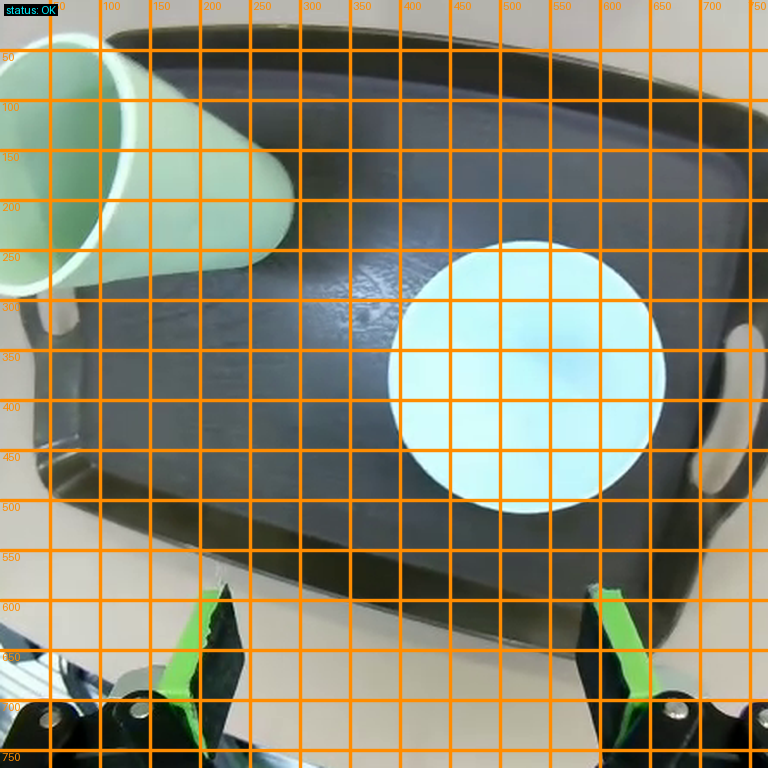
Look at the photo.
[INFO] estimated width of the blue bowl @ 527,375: 114 mm.
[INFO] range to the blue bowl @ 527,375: 252 mm.
